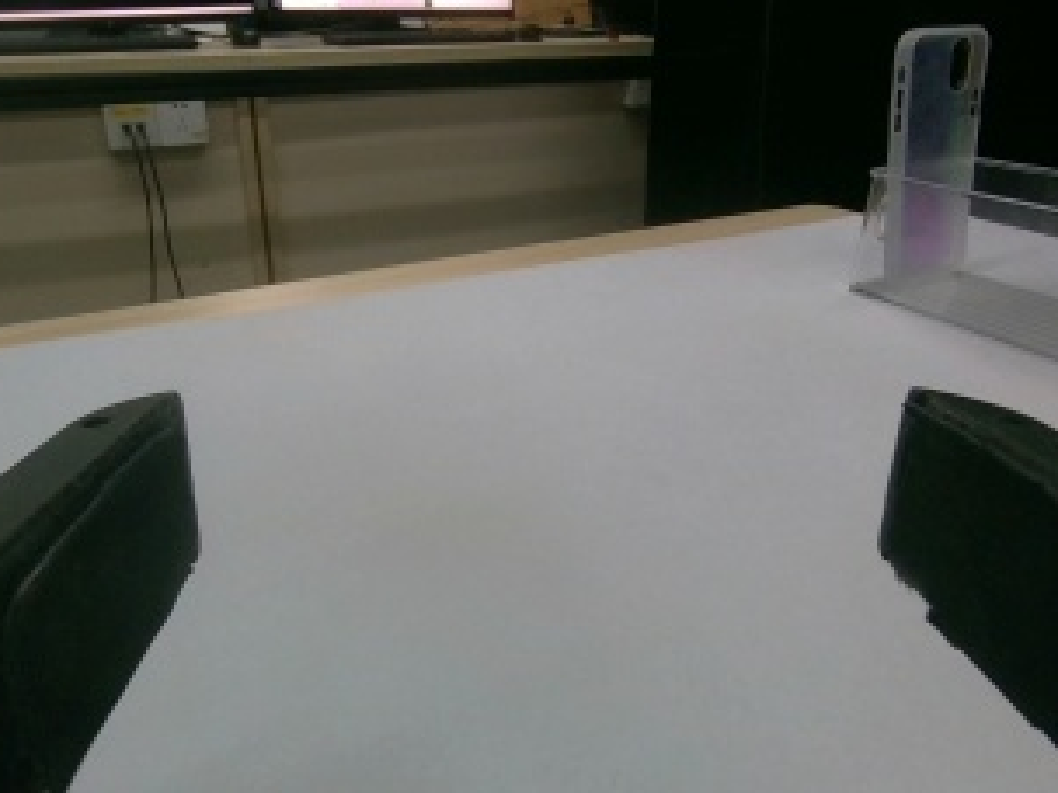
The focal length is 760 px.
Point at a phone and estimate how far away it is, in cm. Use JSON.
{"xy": [941, 53], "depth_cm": 42.9}
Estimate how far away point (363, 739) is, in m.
0.188
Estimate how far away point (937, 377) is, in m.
0.362
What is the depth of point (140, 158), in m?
1.334
